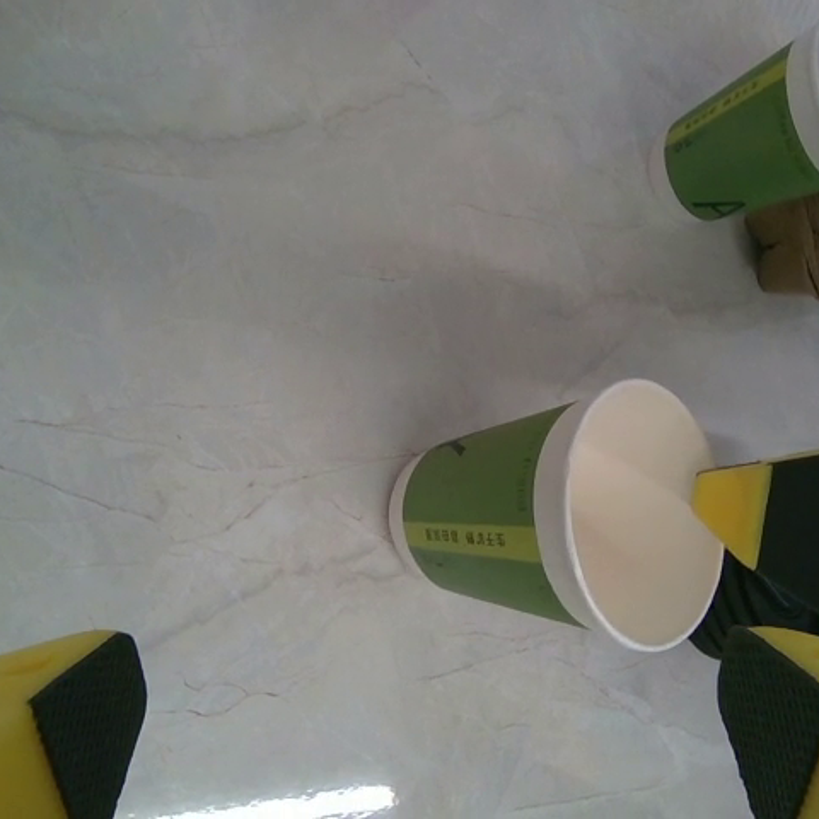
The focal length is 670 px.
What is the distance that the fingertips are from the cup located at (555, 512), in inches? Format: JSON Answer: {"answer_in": 4.5}
